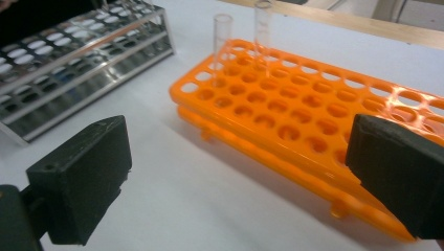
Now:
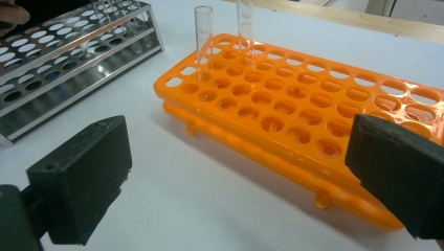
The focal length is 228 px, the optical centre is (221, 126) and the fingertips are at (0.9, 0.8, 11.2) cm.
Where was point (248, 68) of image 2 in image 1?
[263, 75]
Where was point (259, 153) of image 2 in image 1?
[273, 160]
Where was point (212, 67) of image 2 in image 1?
[227, 73]
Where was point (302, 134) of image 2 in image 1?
[318, 143]
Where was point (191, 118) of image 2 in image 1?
[205, 123]
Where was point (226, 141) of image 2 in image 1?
[240, 147]
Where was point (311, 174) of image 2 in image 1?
[324, 182]
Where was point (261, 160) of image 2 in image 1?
[275, 167]
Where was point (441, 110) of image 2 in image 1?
out of view
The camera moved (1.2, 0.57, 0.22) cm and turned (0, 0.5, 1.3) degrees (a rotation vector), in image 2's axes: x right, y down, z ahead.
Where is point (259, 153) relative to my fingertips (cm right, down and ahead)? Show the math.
Match in image 1: (273, 160)
Lens distortion: small
Without the rotation = (273, 160) rotated by (0, -0.5, -1.3) degrees = (272, 159)
Shift in x = 272 - 259 = 13 px
Pixels from centre = 272 - 221 = 51 px
Depth = (focal length * move right - pixels from centre * move ahead) / shift = (228 * 1.2 - 51 * 0.22) / 13 = (273.6 - 11.22) / 13 = 262.38 / 13 = 20.2 cm
Right of the camera = (x - centre x) * depth / focal length = (259 - 221) * 20.2 / 228 = 3.4 cm
Down from the camera = (y - centre y) * depth / focal length = (153 - 126) * 20.2 / 228 = 2.4 cm
Offset = (right, down, depth) - fingertips = (3.4, 2.4, 20.2) - (0.9, 0.8, 11.2) = (2.5, 1.6, 9.0) cm
Is that point where the fingertips would close? no
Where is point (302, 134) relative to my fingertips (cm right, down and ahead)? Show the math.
Match in image 1: (318, 143)
Lens distortion: small
Without the rotation = (318, 143) rotated by (0, -0.5, -1.3) degrees = (316, 141)
Shift in x = 316 - 302 = 14 px
Pixels from centre = 316 - 221 = 95 px
Depth = (focal length * move right - pixels from centre * move ahead) / shift = (228 * 1.2 - 95 * 0.22) / 14 = (273.6 - 20.9) / 14 = 252.7 / 14 = 18.1 cm
Right of the camera = (x - centre x) * depth / focal length = (302 - 221) * 18.1 / 228 = 6.4 cm
Down from the camera = (y - centre y) * depth / focal length = (134 - 126) * 18.1 / 228 = 0.6 cm
Offset = (right, down, depth) - fingertips = (6.4, 0.6, 18.1) - (0.9, 0.8, 11.2) = (5.5, -0.2, 6.9) cm
Is that point where the fingertips would close? no
